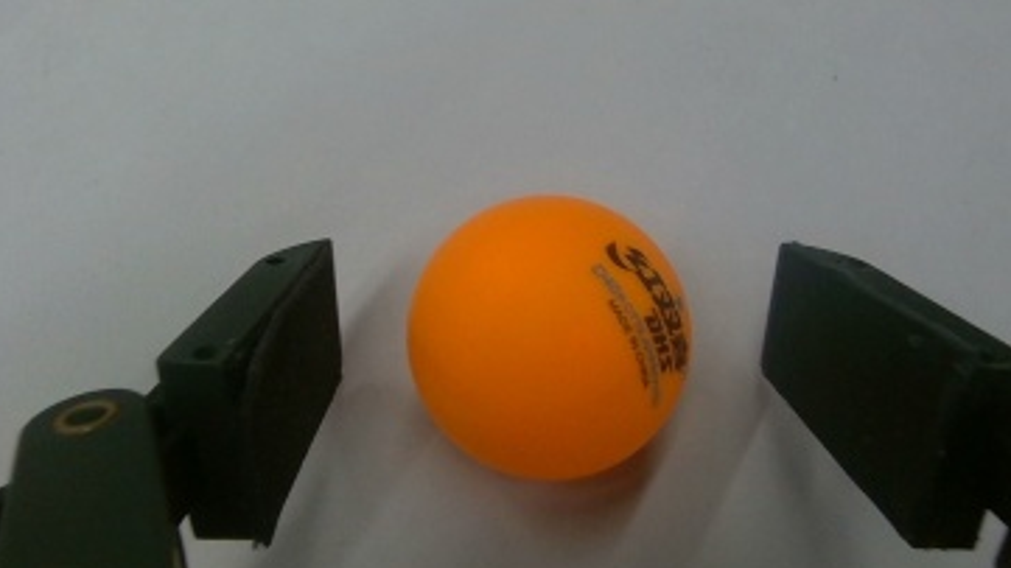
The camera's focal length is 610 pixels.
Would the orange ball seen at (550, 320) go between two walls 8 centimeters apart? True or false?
True.

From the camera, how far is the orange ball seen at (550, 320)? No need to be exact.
The orange ball seen at (550, 320) sits about 3 inches away.

